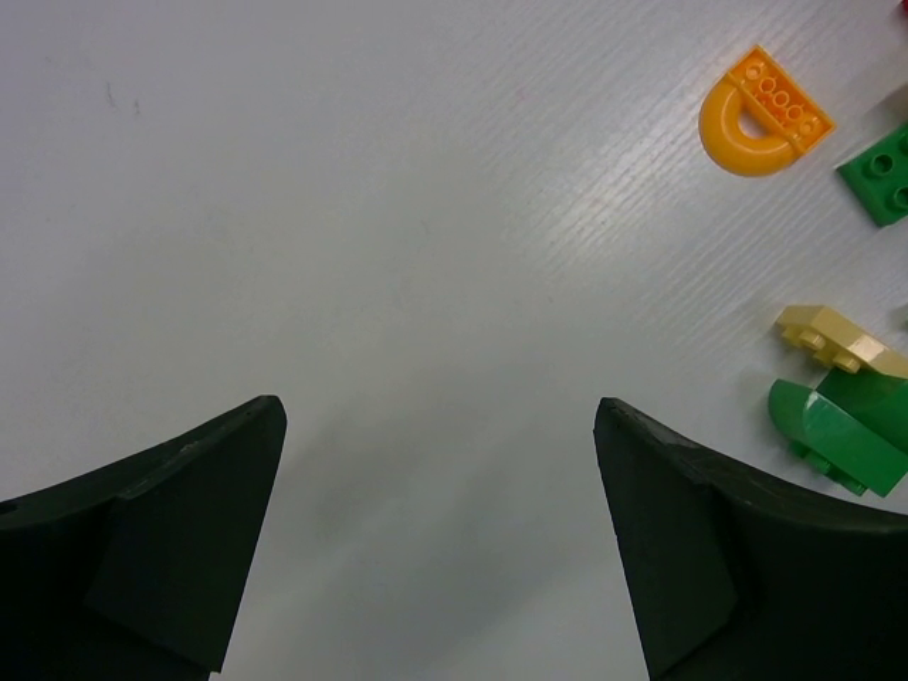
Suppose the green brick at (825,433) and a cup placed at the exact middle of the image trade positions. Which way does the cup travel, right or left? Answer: Right.
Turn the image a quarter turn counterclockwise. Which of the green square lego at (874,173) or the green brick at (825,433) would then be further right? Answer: The green brick.
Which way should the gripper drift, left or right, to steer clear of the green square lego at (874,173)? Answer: Left.
